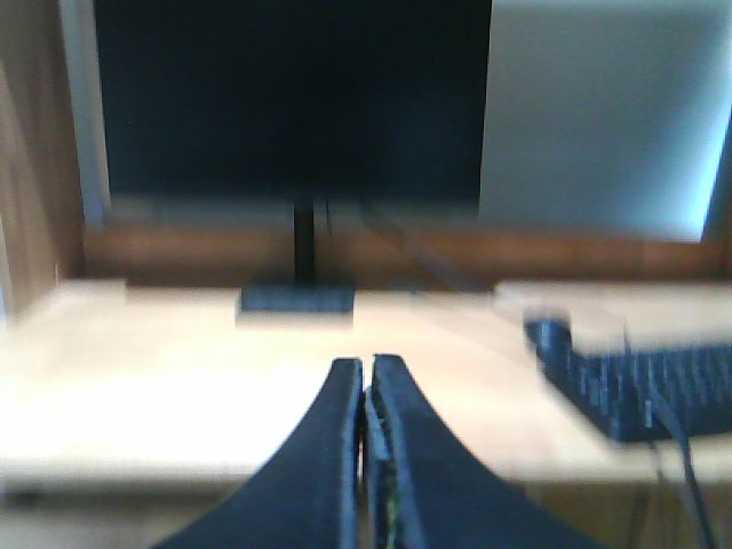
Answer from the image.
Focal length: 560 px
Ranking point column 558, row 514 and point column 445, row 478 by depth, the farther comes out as point column 558, row 514.
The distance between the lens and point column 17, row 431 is 531 mm.
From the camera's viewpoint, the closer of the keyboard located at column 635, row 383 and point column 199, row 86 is the keyboard located at column 635, row 383.
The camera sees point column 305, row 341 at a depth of 739 mm.
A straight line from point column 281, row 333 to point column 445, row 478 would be 707 mm long.
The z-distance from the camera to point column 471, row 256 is 1003 mm.
